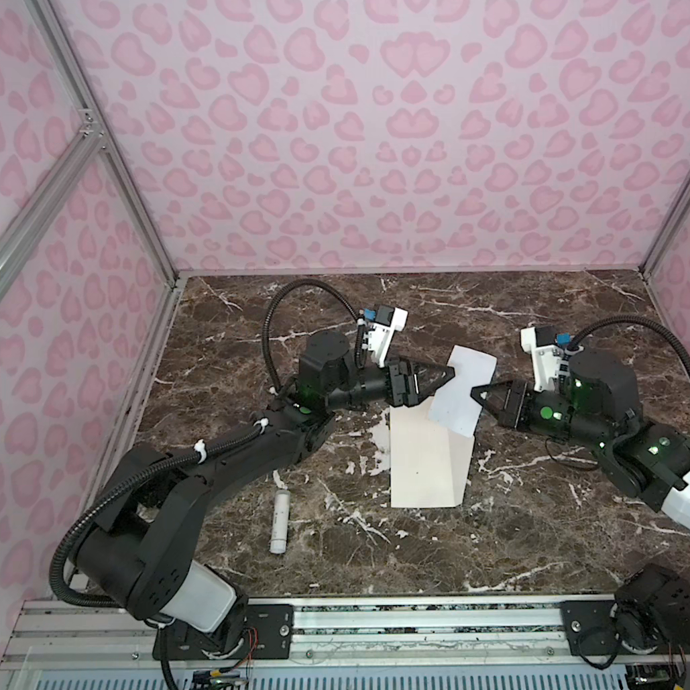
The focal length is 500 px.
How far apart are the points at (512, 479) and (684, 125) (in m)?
0.766
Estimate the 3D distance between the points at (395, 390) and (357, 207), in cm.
56.1
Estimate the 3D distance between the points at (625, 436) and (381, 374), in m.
0.321
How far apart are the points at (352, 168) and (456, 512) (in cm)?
70.3
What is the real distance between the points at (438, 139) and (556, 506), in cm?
72.7
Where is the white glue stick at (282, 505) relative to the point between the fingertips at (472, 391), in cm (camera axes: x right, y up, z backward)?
-30.3, -21.3, -12.0
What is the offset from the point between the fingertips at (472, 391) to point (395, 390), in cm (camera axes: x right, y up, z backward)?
-11.3, 0.7, 3.4
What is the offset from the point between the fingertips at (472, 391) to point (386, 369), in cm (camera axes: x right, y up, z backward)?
-12.6, 3.6, 2.4
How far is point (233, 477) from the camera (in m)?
0.528
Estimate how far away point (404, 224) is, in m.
1.172
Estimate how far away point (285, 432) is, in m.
0.606
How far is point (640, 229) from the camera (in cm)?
118.9
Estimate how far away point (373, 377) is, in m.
0.718
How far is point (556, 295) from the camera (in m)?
1.183
